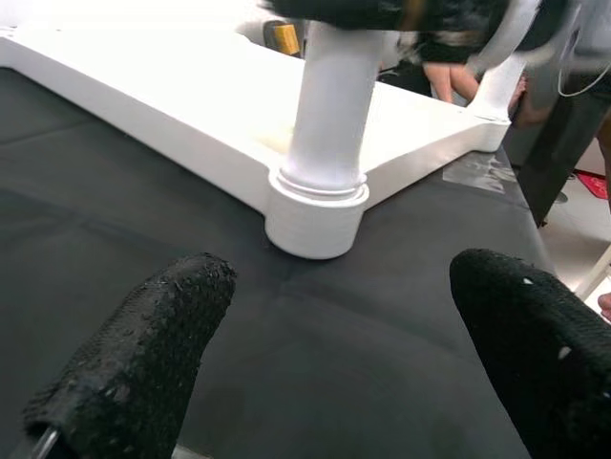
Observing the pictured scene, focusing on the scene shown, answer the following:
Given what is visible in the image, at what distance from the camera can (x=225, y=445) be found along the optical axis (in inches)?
5.55

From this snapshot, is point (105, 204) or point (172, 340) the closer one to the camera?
point (172, 340)

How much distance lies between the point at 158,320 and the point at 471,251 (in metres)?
0.075

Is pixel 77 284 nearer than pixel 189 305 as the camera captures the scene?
No

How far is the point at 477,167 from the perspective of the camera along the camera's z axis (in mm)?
443

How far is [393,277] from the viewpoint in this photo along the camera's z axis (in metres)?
0.244

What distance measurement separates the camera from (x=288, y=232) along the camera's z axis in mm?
230

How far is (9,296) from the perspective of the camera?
0.180 m

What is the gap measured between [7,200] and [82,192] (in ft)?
0.138

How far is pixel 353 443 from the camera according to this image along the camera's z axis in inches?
5.86

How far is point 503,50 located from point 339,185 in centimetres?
10.5

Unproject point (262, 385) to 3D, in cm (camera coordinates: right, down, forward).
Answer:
(-2.0, 6.6, 16.4)

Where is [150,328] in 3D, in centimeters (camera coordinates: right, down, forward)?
(-2.7, 1.7, 6.6)

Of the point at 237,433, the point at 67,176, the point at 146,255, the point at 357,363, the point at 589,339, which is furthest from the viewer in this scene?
the point at 67,176

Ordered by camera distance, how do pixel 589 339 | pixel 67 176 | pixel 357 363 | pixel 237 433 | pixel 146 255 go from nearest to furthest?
1. pixel 589 339
2. pixel 237 433
3. pixel 357 363
4. pixel 146 255
5. pixel 67 176

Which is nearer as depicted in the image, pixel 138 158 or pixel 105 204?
pixel 105 204

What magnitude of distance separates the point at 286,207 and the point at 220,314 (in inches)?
5.11

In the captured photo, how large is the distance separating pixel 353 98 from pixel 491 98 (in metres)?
0.348

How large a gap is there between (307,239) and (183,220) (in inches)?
3.54

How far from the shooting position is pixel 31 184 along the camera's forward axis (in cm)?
26.8

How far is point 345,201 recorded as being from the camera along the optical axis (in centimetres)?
22.0

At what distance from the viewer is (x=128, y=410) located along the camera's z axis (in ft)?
0.188

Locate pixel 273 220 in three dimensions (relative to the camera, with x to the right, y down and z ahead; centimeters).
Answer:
(-2.1, -0.5, 23.4)
